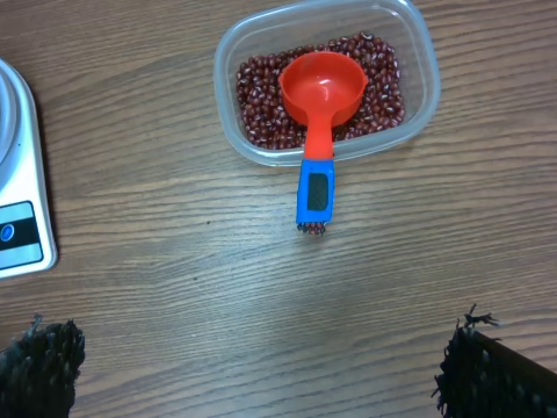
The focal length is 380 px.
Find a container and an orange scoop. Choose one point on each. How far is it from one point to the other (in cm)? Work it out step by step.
Container: at (302, 23), depth ≈ 29.1 cm
Orange scoop: at (323, 79), depth ≈ 31.6 cm
Gap across the image ≈ 4.0 cm
Depth gap = 31.6 - 29.1 = 2.5 cm
Straight-line distance = sqrt(gap across the image^2 + depth gap^2) = sqrt(4.0^2 + 2.5^2) = 4.7 cm
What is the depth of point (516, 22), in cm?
34.1
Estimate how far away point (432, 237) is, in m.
0.324
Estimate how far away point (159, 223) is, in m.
0.343
